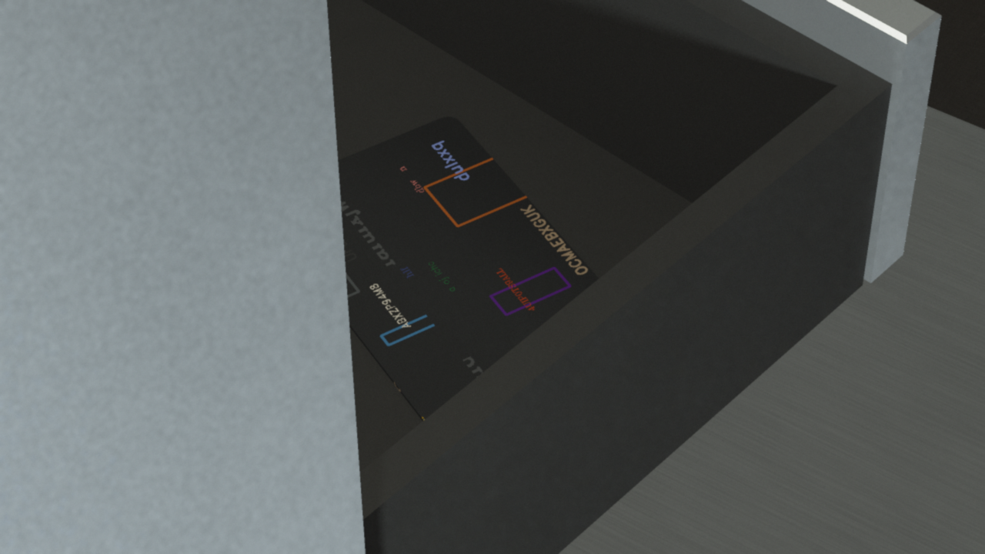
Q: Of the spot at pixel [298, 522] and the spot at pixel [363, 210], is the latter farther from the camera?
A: yes
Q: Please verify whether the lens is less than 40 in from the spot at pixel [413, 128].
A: yes
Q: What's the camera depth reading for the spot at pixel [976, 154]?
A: About 33.6 in from the camera.
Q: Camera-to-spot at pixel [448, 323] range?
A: It's roughly 21.5 in from the lens.
